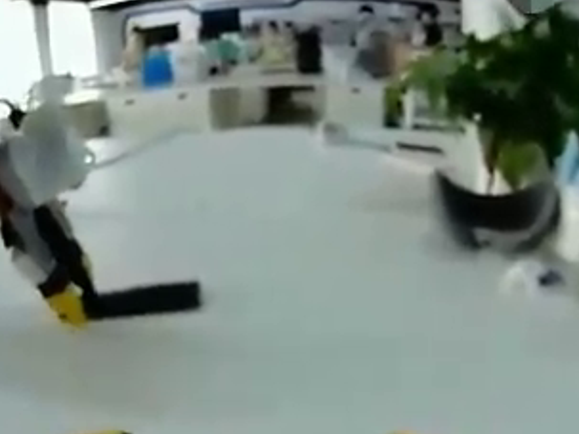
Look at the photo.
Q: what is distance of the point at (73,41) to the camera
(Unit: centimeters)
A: The point at (73,41) sits about 443.0cm away.
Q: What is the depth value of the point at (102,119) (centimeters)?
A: The point at (102,119) sits about 243.0cm away.
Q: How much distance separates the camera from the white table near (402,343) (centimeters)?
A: Close to 32.2cm.
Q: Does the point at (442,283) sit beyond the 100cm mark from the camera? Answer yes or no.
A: no
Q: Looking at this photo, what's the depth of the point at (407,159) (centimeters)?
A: That's 81.8cm.
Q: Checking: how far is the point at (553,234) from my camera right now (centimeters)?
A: It's about 41.8cm away.
